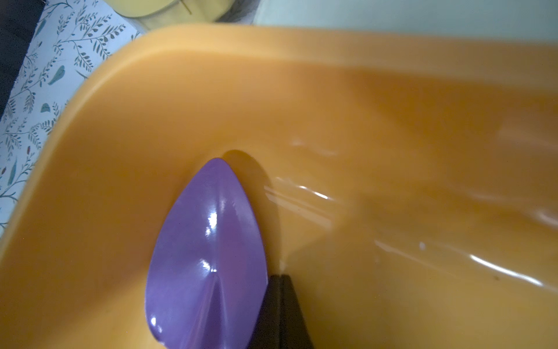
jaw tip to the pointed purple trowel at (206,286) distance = 4.4cm.
